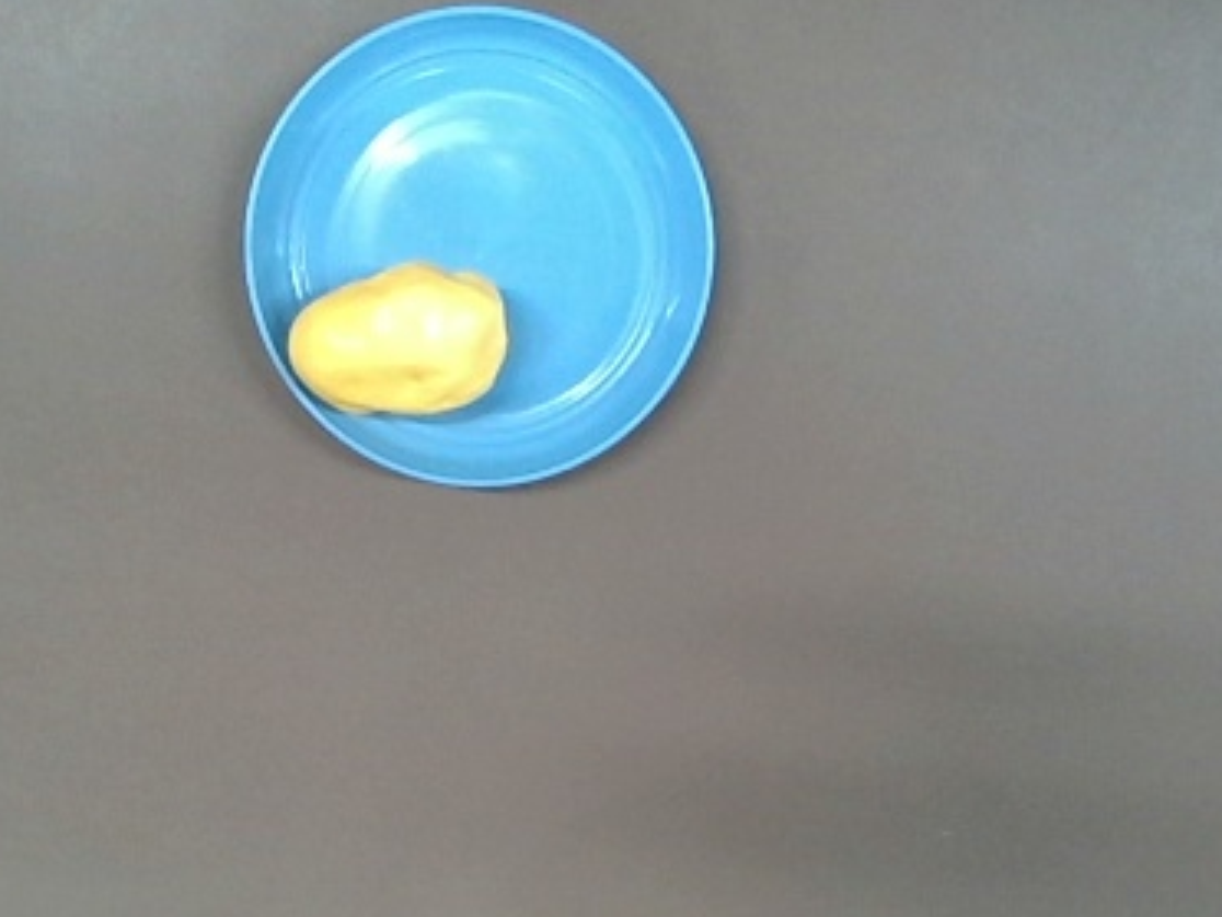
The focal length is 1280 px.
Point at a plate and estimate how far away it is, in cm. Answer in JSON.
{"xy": [484, 139], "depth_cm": 54.6}
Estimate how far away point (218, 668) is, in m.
0.608
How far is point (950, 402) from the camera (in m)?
0.576
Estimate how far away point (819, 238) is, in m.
0.560
